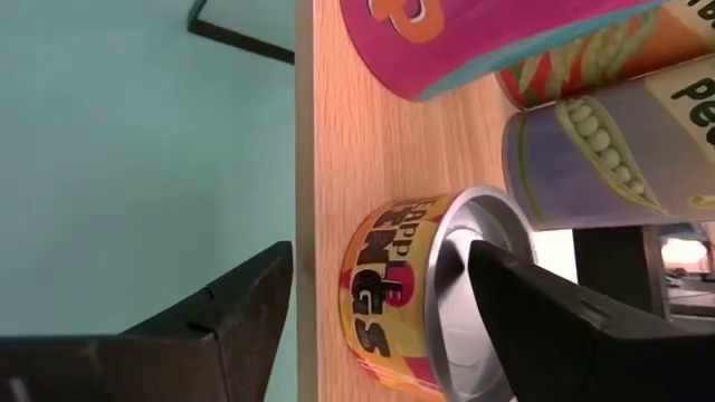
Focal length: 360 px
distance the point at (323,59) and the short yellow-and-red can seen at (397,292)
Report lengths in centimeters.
Roughly 7.6 centimeters in a straight line.

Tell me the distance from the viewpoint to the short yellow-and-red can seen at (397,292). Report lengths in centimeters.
Depth: 9.4 centimeters.

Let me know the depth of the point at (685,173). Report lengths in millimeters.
The point at (685,173) sits about 132 millimeters away.

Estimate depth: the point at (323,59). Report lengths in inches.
I'd estimate 4.6 inches.

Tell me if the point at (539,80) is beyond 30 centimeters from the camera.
no

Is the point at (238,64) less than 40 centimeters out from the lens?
yes

